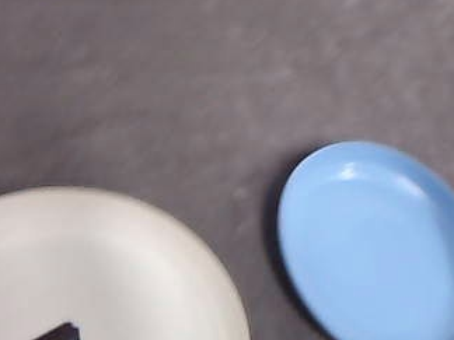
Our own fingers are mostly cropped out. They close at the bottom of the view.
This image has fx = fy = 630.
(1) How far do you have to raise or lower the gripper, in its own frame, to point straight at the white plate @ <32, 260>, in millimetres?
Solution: The gripper's vertical error to the white plate @ <32, 260>, expressed in its own frame, is 109 mm down.
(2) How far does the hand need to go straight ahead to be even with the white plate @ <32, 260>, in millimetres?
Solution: Estimated 244 mm.
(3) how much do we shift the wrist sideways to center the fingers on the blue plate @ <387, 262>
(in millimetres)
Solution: Roughly 54 mm to the right for the blue plate @ <387, 262>.
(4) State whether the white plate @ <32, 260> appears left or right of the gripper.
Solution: That's left.
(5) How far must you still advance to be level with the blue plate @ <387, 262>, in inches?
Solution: 14.0 in in the pointing direction.
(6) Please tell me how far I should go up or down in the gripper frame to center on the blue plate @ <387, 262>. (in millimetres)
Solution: For the arm to point straight at the blue plate @ <387, 262>, its up/down shift in the end effector's frame is 168 mm down.
